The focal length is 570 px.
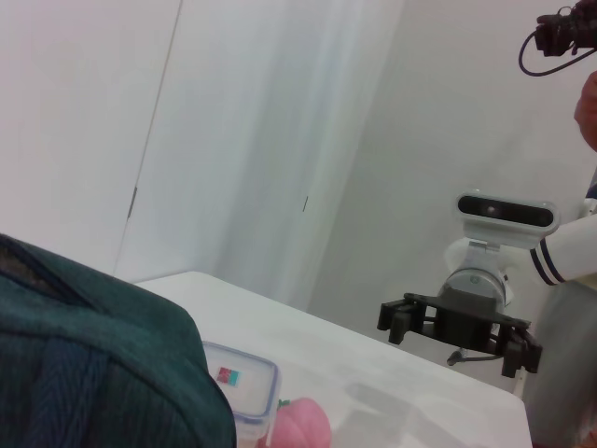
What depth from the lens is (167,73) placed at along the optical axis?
75.9 centimetres

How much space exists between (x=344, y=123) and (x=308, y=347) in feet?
3.016

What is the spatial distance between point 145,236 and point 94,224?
123mm

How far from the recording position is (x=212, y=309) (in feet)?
2.748

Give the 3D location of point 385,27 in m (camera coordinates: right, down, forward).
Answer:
(0.268, -0.575, 1.649)

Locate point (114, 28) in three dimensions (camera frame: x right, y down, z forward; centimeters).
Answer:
(-20.0, -22.2, 64.2)

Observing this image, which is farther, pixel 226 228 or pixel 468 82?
pixel 468 82

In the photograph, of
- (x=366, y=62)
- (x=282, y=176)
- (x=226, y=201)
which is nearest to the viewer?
(x=226, y=201)

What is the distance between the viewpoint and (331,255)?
1809mm

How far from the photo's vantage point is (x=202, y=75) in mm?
837

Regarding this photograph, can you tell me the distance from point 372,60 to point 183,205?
94.1cm

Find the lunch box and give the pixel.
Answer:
[238, 379]

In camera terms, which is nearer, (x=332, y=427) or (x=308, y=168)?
(x=332, y=427)

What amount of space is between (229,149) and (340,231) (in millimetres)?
862

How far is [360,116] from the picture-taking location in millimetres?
1705

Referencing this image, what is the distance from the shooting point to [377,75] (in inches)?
68.35

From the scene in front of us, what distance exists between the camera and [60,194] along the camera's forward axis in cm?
64.7

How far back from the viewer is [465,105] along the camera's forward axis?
1.707 m
